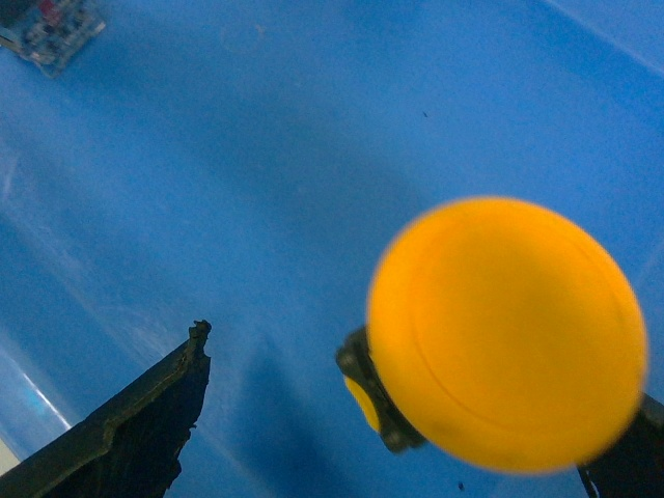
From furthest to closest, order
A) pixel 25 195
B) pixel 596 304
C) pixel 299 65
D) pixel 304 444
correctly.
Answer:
pixel 299 65, pixel 25 195, pixel 304 444, pixel 596 304

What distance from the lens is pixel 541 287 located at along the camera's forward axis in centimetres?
6.2

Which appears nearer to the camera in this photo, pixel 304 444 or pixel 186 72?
pixel 304 444

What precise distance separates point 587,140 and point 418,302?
132 mm

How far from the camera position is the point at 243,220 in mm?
136

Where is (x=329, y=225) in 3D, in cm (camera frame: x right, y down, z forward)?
(-0.2, -1.1, 13.7)

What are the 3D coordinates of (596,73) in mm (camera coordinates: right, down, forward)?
(103, -73, 163)

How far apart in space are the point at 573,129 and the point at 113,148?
16.6cm

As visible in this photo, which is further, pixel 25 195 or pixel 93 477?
pixel 25 195

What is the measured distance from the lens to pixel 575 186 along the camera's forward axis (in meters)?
0.146

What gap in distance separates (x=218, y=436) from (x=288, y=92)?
118 millimetres

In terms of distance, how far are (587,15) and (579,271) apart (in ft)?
0.527

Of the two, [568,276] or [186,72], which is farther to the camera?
[186,72]

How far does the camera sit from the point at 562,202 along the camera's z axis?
0.144 metres

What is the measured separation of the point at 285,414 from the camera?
0.117 meters

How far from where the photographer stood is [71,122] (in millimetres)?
146

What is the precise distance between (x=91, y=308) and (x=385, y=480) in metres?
0.099

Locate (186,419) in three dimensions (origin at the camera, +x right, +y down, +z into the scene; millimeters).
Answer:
(-32, 34, 88)

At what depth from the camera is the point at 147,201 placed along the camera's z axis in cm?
13.7

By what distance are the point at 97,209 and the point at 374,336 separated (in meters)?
0.114

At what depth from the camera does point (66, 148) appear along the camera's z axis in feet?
0.469

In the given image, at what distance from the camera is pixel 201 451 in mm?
113

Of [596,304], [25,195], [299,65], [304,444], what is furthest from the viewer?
[299,65]
